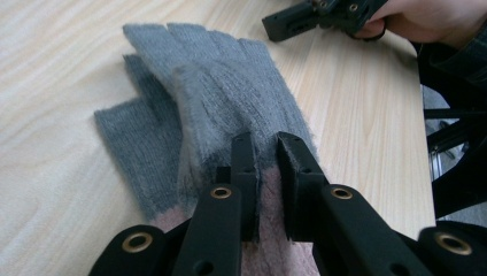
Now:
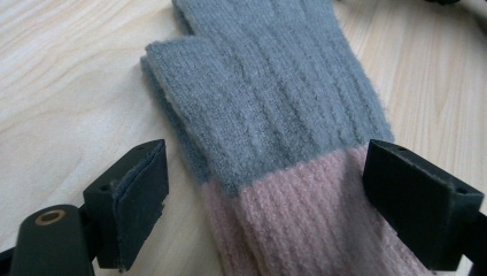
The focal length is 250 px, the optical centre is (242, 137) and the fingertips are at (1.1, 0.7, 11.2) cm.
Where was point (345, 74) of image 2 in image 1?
[277, 106]
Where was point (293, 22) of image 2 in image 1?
[236, 60]
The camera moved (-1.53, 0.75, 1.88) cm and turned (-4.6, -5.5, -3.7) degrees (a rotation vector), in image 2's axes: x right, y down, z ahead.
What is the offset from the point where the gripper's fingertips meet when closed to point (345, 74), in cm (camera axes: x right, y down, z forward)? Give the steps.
In image 1: (277, 106)
Lens distortion: small
Corrected for the turn = (277, 106) rotated by (4.6, 5.5, 3.7) degrees = (305, 88)
Parallax in x = 305 - 345 = -40 px
Pixels from centre = 305 - 242 = 63 px
Depth = (focal length × move right - pixels from centre × move ahead) / parallax = (250 × (-1.53) - 63 × 1.88) / (-40) = (-382.5 - 118.44) / (-40) = -500.94 / (-40) = 12.5 cm
Right of the camera = (x - centre x) × depth / focal length = (345 - 242) × 12.5 / 250 = 5.2 cm
Down from the camera = (y - centre y) × depth / focal length = (74 - 137) × 12.5 / 250 = -3.1 cm
From the fingertips = (right, down, depth) - fingertips = (5.2, -3.1, 12.5) - (1.1, 0.7, 11.2) = (4.1, -3.8, 1.3) cm
If I closed now, would that point be between the fingertips? no
